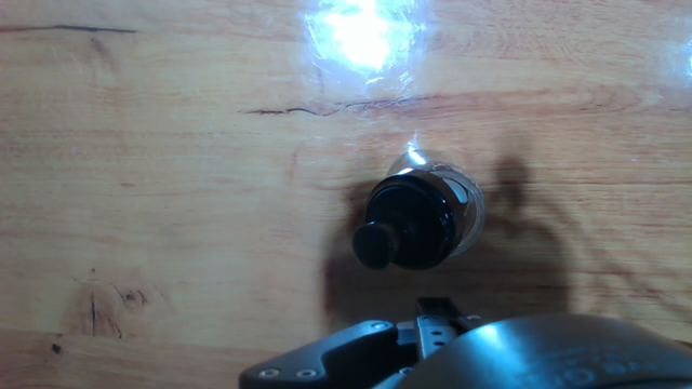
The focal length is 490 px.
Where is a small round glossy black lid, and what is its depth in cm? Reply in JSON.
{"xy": [409, 233], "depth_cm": 29.2}
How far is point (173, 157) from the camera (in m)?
0.420
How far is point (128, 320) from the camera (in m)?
0.451
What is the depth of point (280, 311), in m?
0.447
